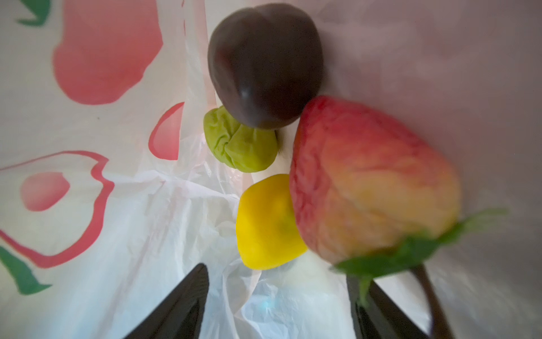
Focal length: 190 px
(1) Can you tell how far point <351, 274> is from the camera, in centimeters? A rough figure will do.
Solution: 5
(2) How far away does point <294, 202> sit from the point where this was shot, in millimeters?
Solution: 75
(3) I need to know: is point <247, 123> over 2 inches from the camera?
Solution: yes
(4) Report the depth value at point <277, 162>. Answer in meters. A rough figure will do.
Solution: 0.18
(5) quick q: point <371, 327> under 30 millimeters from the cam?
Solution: no
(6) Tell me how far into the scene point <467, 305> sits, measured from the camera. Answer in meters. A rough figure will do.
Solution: 0.07
